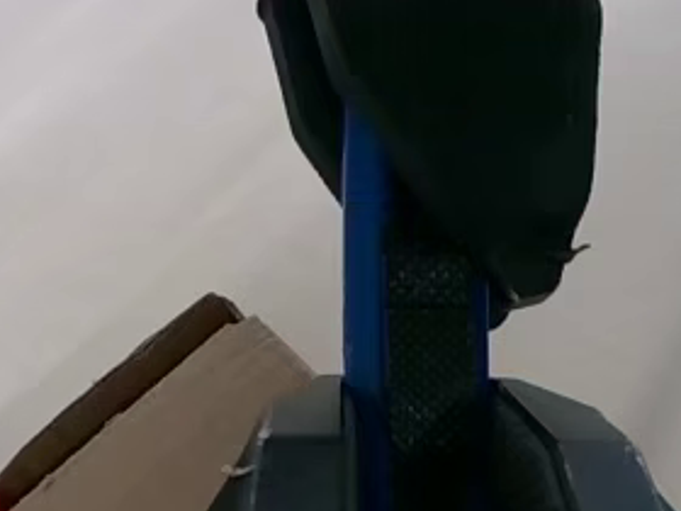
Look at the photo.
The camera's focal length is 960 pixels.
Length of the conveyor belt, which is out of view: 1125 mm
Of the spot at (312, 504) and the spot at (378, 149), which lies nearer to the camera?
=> The spot at (312, 504).
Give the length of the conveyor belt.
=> 1125 mm
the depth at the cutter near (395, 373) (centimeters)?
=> About 9.4 cm.
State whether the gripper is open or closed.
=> Closed around an object
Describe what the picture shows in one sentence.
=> A blue and black object with a textured grip is seen close up between dark gripper fingers, with part of a brown cardboard box at the lower left and a plain pale surface behind.
